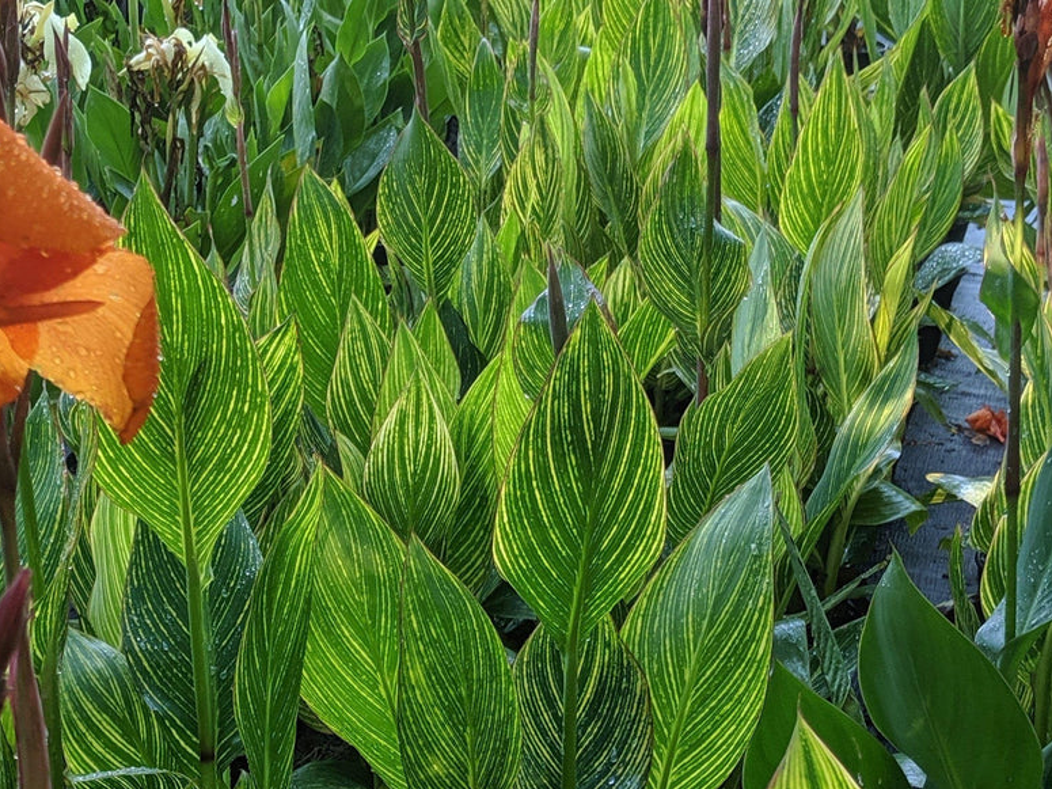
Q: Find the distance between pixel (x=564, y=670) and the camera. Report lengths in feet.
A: about 5.3 feet
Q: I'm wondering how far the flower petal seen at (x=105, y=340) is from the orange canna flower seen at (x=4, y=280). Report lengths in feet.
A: about 0.3 feet
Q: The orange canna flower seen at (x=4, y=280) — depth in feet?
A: about 2.6 feet
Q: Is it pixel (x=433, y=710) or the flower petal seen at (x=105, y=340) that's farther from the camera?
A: pixel (x=433, y=710)
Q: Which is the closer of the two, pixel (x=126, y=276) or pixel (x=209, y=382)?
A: pixel (x=126, y=276)
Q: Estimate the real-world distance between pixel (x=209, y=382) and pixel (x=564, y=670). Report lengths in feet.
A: about 1.0 feet
